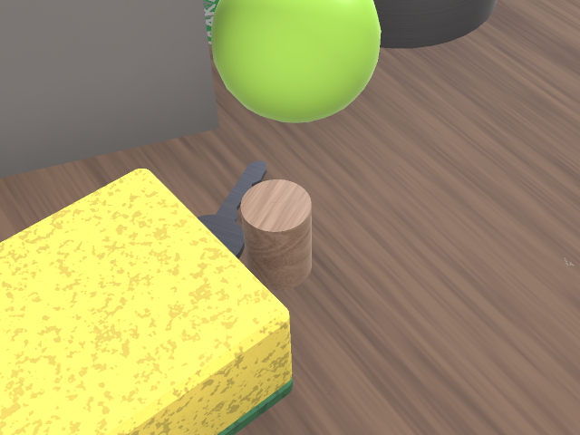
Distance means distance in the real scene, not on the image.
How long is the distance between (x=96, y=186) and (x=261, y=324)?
11.8 cm

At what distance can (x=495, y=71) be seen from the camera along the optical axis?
12.81 inches

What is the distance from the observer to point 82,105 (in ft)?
0.913

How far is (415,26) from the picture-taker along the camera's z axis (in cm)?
32.9

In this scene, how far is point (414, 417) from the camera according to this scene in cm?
22.2

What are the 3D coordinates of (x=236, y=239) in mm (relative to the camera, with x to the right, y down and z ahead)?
(-18, 8, 264)

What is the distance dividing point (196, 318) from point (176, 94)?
11.6 centimetres

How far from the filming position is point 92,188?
286mm

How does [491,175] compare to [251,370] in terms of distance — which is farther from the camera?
[491,175]

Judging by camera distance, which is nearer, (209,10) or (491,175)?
(491,175)

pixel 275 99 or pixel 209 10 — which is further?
pixel 209 10

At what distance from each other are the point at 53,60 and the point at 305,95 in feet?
0.287

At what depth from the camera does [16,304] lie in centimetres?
20.3

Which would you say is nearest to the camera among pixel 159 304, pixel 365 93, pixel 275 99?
pixel 159 304

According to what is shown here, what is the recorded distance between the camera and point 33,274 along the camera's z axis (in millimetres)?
209

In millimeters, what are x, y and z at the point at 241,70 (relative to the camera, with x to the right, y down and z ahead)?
(-17, -52, 274)

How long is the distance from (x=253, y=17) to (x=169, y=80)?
0.040 metres

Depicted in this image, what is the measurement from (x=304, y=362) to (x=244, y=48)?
4.35 inches

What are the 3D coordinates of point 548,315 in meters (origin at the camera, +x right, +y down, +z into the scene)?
(0.082, 0.031, 0.244)

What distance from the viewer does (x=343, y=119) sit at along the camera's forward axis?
1.009 ft

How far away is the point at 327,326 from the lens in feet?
0.797

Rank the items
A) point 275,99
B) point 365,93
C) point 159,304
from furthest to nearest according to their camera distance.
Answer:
point 365,93 → point 275,99 → point 159,304
